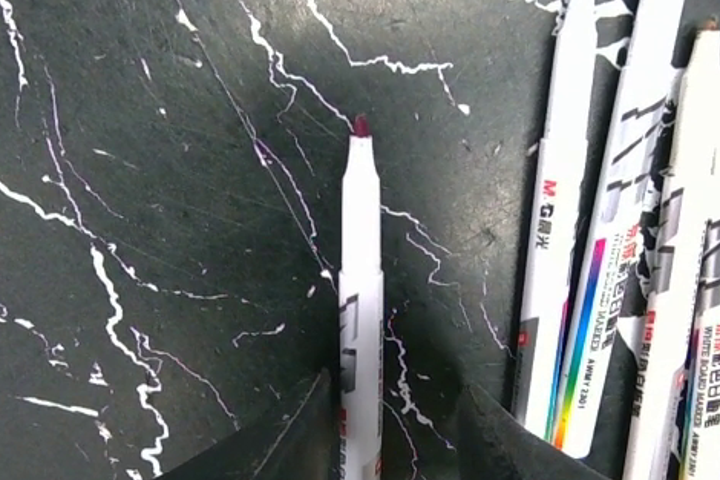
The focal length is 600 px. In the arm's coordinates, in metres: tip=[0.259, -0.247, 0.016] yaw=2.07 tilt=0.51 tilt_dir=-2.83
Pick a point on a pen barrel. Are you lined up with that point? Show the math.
Pen barrel: at (359, 290)
Spot straight below the gripper: (390, 385)
Gap right in the image ≈ -0.008 m
Gap up in the image ≈ 0.027 m
Image right, in the arm's axes = (cos(yaw), sin(yaw)) = (cos(2.07), sin(2.07)) = (-0.479, 0.878)
Image up, in the arm's axes = (-sin(yaw), cos(yaw)) = (-0.878, -0.479)
Move = gap right * image right + gap up * image up = -0.008 * (-0.479, 0.878) + 0.027 * (-0.878, -0.479) = (-0.020, -0.020) m
Goal = tip + move = (0.259, -0.247) + (-0.020, -0.020) = (0.239, -0.267) m
Distance to move = sqrt((-0.020)^2 + (-0.020)^2) = 0.028 m
Lined up (within 0.02 m)? 0.028 >= 0.02, so no
